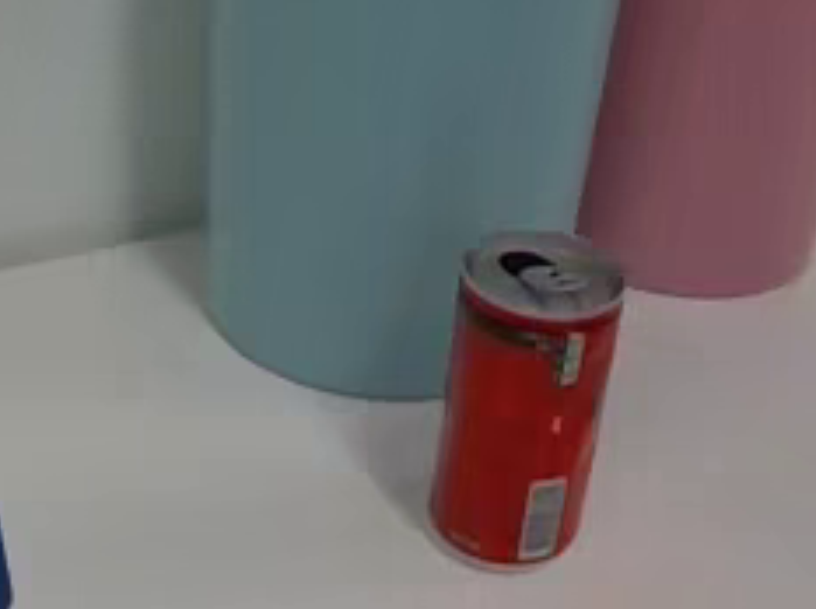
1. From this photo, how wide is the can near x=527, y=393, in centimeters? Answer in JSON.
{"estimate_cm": 5}
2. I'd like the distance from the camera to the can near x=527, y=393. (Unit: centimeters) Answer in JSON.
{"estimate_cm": 41}
